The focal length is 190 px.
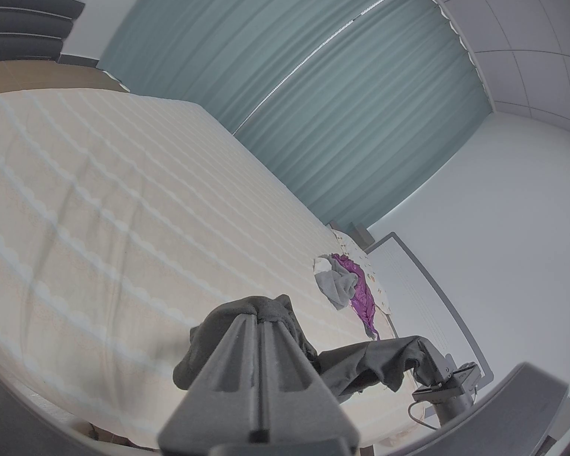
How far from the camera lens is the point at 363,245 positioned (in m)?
1.92

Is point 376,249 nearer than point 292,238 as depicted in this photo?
No

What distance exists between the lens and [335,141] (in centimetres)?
161.9

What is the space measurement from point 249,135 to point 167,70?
0.96m

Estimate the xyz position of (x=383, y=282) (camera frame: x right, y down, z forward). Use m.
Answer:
(0.836, 0.456, 1.534)

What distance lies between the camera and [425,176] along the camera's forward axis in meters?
1.84

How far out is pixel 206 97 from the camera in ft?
4.37

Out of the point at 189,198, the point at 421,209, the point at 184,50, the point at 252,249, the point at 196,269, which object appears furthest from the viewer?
the point at 421,209

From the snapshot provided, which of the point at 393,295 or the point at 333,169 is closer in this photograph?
the point at 393,295

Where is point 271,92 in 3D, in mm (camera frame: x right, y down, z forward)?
(-83, -1105, 1366)

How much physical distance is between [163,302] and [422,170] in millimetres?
2386

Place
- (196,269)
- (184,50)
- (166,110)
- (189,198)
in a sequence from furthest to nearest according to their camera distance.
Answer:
1. (184,50)
2. (166,110)
3. (189,198)
4. (196,269)

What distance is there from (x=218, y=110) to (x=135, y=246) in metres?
1.59

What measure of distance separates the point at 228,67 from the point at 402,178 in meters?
1.94

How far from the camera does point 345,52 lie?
121.1 cm

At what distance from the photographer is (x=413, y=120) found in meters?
1.53

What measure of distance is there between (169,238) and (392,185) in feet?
6.92

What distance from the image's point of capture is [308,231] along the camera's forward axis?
1.10 m

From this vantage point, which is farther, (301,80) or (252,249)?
(301,80)

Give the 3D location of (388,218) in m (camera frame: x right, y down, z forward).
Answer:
(1.123, -0.093, 1.980)

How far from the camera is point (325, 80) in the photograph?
1339 millimetres

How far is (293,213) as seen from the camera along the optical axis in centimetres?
112.0

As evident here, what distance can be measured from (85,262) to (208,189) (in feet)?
1.28
